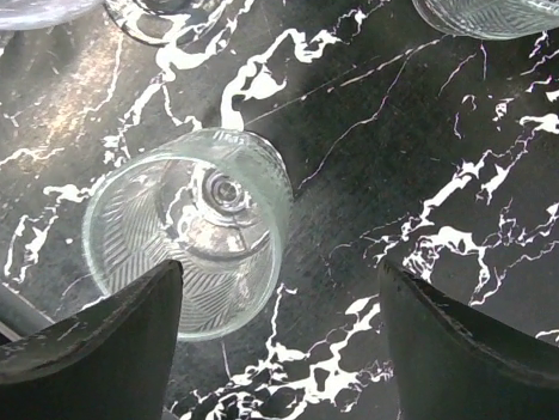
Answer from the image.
The z-distance from the camera to pixel [452, 352] is 8.4 centimeters.
The range from the camera to pixel [487, 62] is 23.9 centimeters.
The z-distance from the camera to pixel [269, 153] is 26.0 centimeters.
